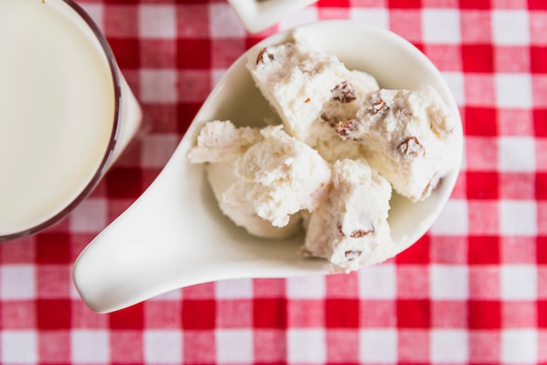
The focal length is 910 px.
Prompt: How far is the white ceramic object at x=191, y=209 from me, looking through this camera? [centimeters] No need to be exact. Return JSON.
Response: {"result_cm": 30}

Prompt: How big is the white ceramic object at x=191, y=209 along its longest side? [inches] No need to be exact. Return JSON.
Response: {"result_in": 5}

